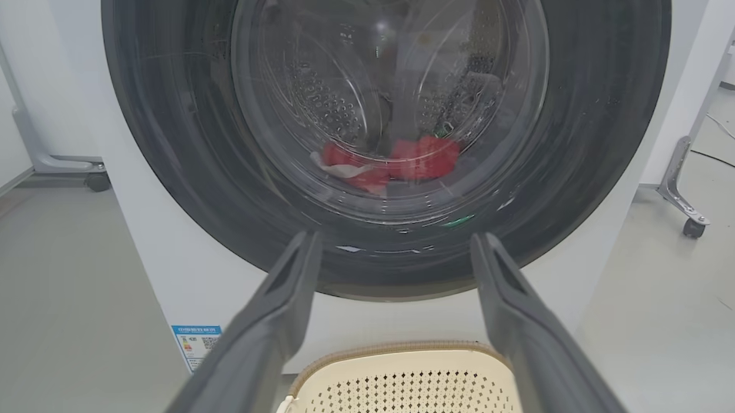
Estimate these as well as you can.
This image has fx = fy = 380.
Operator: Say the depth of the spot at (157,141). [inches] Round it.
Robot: Maybe 13 inches.
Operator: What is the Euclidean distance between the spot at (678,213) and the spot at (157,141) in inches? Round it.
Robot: Just about 49 inches.
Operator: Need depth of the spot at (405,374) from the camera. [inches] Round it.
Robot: The camera is 19 inches from the spot at (405,374).
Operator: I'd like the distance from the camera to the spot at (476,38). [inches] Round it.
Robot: Depth: 14 inches.
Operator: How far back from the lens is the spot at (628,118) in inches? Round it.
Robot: 12 inches, roughly.
